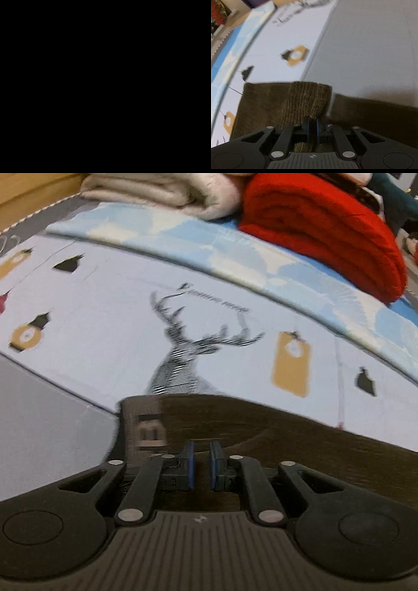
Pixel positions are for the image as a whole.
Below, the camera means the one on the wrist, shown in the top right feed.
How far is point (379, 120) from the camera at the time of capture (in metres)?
0.125

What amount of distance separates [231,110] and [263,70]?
0.160 meters

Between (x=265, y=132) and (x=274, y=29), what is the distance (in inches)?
15.60

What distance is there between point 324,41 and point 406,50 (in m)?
0.166

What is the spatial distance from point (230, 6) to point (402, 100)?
139.3 centimetres

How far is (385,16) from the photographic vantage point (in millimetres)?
211

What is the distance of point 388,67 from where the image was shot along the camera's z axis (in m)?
0.165

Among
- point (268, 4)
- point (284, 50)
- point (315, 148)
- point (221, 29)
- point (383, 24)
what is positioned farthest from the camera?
point (221, 29)

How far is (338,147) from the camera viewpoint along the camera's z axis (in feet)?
0.203

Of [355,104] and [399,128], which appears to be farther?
[355,104]

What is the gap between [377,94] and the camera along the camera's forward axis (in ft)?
0.512

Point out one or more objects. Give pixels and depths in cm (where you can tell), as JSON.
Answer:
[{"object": "pant leg", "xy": [308, 100]}, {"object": "pants", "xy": [387, 119], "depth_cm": 12.1}]

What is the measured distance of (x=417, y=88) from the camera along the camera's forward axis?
0.131m

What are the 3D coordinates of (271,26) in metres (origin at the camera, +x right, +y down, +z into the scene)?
(-0.169, -0.228, 0.416)

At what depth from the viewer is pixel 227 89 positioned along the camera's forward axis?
362 millimetres

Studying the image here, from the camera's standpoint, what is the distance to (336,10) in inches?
11.26

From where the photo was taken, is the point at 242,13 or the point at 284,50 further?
the point at 242,13

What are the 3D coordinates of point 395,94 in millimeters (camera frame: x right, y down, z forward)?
(115, 14, 143)
